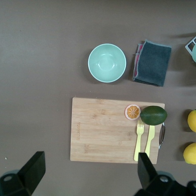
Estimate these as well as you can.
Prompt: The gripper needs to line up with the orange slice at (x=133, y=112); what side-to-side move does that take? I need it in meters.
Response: Roughly 0.121 meters to the right.

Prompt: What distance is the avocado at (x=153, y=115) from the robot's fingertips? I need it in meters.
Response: Around 0.386 meters to the avocado at (x=153, y=115).

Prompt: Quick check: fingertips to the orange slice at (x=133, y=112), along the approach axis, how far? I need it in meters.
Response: Roughly 0.397 meters ahead of the tips.

